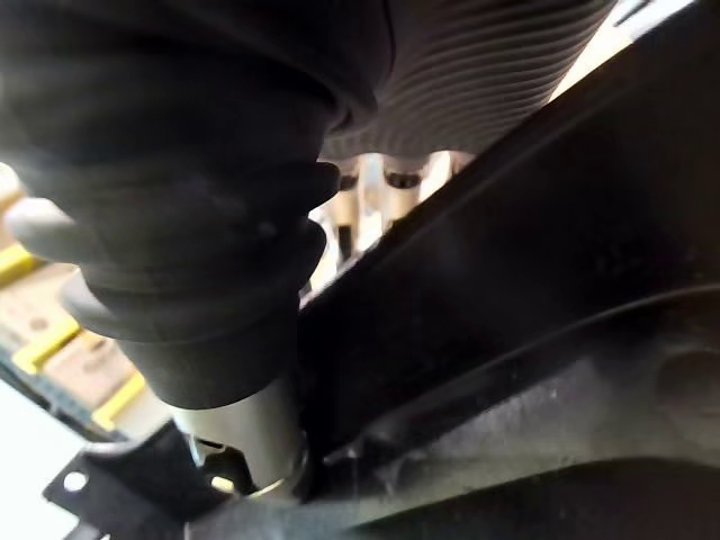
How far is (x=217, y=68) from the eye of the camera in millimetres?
53

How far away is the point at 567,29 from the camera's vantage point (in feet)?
0.285

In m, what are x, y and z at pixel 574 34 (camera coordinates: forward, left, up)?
(0.090, -0.058, 0.067)

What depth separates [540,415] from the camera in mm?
81

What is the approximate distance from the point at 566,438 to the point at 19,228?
4.57 inches

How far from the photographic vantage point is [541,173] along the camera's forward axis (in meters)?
0.062

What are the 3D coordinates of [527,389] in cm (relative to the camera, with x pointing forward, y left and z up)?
(11.9, -6.0, -3.6)

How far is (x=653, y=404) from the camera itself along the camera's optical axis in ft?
0.216

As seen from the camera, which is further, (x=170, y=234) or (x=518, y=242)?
(x=518, y=242)

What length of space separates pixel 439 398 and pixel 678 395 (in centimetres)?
5.1

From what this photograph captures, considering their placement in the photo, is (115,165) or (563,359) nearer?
(115,165)

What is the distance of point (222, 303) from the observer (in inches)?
2.41

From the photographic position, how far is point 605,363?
0.122m

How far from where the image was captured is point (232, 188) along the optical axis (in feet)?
0.145

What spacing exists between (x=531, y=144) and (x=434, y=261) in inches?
1.07

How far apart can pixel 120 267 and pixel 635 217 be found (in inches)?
4.28
